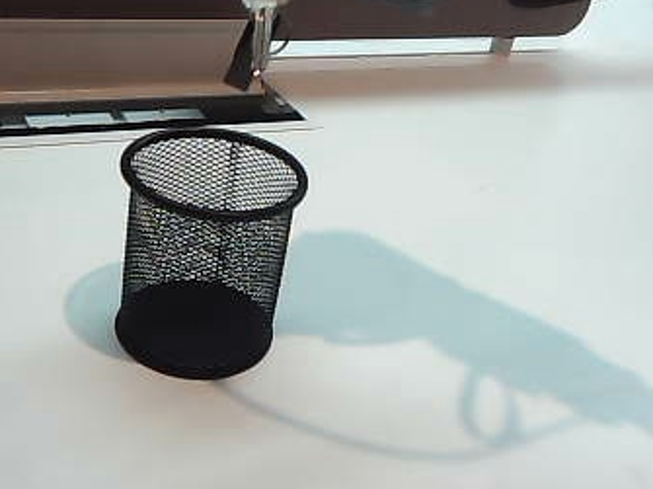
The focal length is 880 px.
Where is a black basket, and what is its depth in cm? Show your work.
Pixel: (213, 191)
Opposite edges: (206, 379), (215, 130)
Apparent size = sqrt((215 - 206)^2 + (379 - 130)^2) = 249 px
True size ≈ 12.9 cm
Distance from the camera = focal length * true size / apparent size = 880 * 12.9 / 249 = 45.6 cm
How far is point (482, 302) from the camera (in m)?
0.540
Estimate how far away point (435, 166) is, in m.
0.703
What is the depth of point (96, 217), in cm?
56.3
